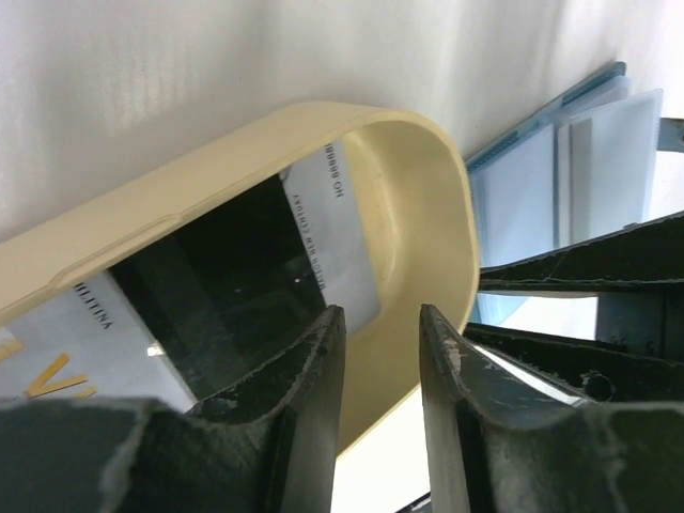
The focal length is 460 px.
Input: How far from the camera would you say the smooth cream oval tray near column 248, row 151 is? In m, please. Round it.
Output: about 0.12m
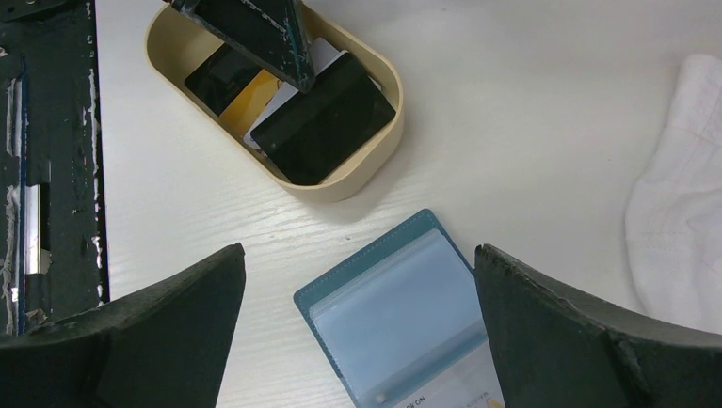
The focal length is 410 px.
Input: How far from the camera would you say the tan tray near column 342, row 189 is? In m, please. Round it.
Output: about 0.26m
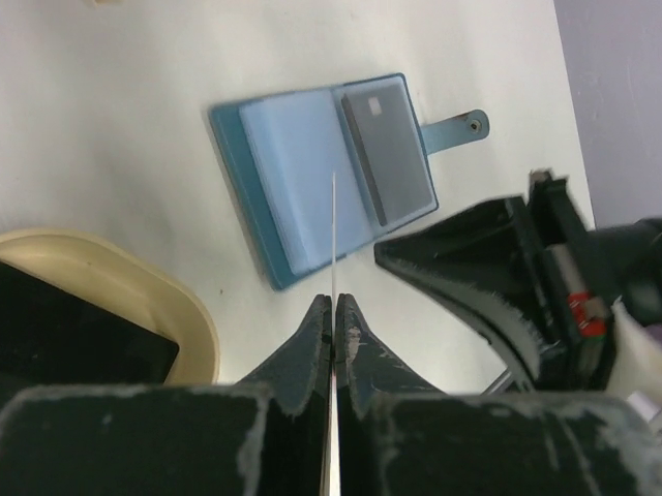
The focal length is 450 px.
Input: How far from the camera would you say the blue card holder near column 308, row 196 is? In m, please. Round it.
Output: about 0.26m
